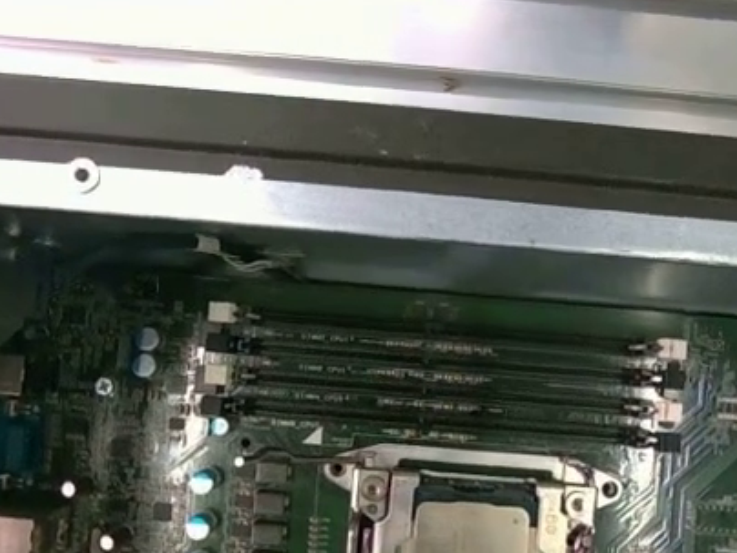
Pixel (x=509, y=216): less than 20 cm from camera? Yes
Could you estimate how far pixel (x=145, y=431) is from the camera? (Unit: centimetres) About 24.6 cm
In terms of distance from the camera, does pixel (x=566, y=101) exceed pixel (x=478, y=159)? Yes
the camera and pixel (x=570, y=106) more than 10 cm apart? Yes
What distance is pixel (x=194, y=532) from the camera at? (Unit: centimetres) About 23.4 cm
How long would a straight line from pixel (x=145, y=431) to pixel (x=194, y=532) be? (Unit: centimetres) About 3.8 cm
camera to pixel (x=546, y=247) distance pls
(Unit: centimetres) About 10.3 cm
How far is pixel (x=546, y=247) away from pixel (x=509, y=216)? (Unit: centimetres) About 0.7 cm
